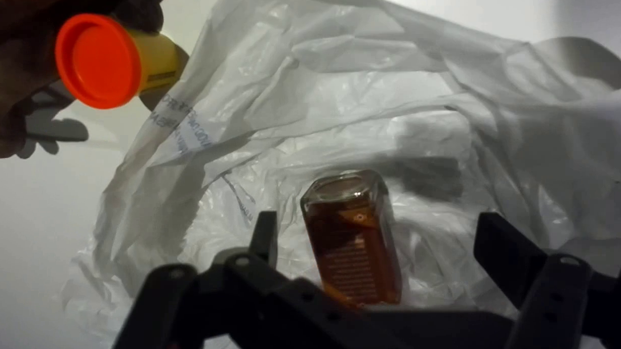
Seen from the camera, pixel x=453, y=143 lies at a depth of 218mm.
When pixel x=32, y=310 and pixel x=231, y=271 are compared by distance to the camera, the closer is pixel x=231, y=271.
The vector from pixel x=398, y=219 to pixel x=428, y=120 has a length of 67mm.
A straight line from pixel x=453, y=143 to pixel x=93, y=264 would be 224mm long.
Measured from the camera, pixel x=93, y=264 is 219mm away.
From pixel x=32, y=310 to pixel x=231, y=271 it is 404mm.
